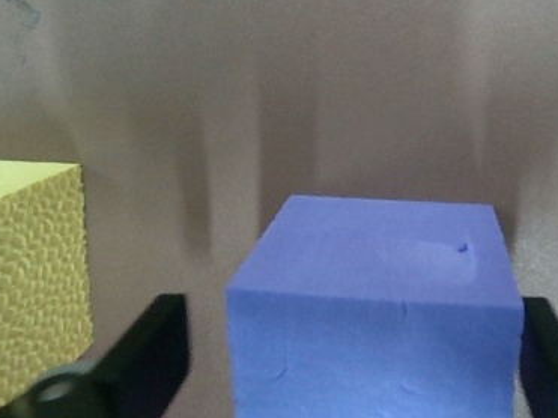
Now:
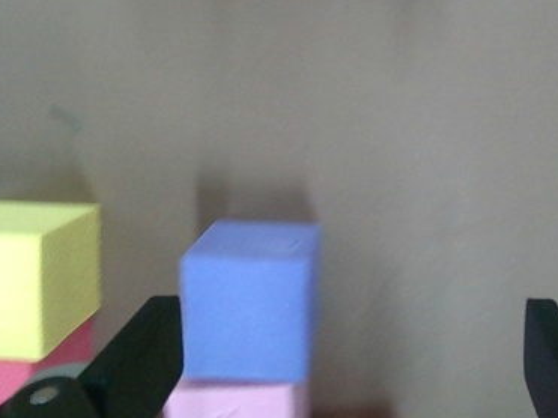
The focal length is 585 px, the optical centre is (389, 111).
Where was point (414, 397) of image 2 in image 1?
out of view
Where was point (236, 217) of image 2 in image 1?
[328, 190]
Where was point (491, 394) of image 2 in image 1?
out of view
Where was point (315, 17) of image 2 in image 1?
out of view
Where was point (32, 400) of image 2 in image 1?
on the gripper
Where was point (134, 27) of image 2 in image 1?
out of view
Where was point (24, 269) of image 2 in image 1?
out of view
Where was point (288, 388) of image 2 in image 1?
out of view
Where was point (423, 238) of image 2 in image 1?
out of view
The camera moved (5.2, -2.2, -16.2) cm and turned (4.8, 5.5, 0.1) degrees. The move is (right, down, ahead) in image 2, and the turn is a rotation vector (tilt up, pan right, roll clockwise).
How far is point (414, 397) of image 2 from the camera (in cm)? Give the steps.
Match in image 1: out of view, so can't triangulate
Depth by eye ~ 34.0 cm
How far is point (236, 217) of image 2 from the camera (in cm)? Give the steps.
Match in image 1: (328, 190)
Lens distortion: small
Without the rotation = (328, 190) rotated by (-4.8, -5.5, -0.1) degrees = (269, 242)
Shift in x = 269 - 236 = 33 px
Pixels from centre = 269 - 389 = -120 px
Depth = (focal length * move right - pixels from centre * move ahead) / shift = (585 * 5.2 - (-120) * (-16.2)) / 33 = (3042 - 1944) / 33 = 1098 / 33 = 33.3 cm
